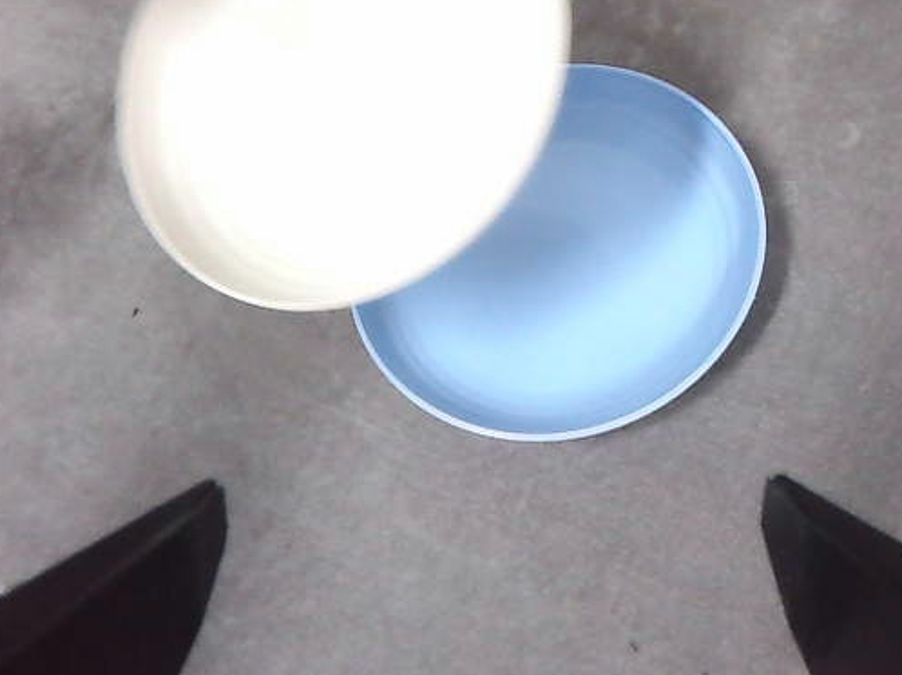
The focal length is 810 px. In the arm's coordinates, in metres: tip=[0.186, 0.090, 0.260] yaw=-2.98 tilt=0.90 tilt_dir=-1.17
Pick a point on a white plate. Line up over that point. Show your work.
White plate: pixel (345, 78)
Going straight down, the gripper lands at: (656, 662)
Error right in the picture ≈ -0.097 m
Error up in the picture ≈ 0.210 m
Picture right, in the arm's axes = (cos(yaw), sin(yaw)) = (cos(-2.98), sin(-2.98)) = (-0.987, -0.161)
Picture up, in the arm's axes = (-sin(yaw), cos(yaw)) = (0.161, -0.987)
Move = error right · picture right + error up · picture up = -0.097 · (-0.987, -0.161) + 0.210 · (0.161, -0.987) = (0.130, -0.192) m
Goal = tip + move = (0.186, 0.090) + (0.130, -0.192) = (0.316, -0.102) m
Length of the move = √(0.130² + (-0.192)²) = 0.232 m
Already lined up (within 0.02 m)? 0.232 ≥ 0.02, so no
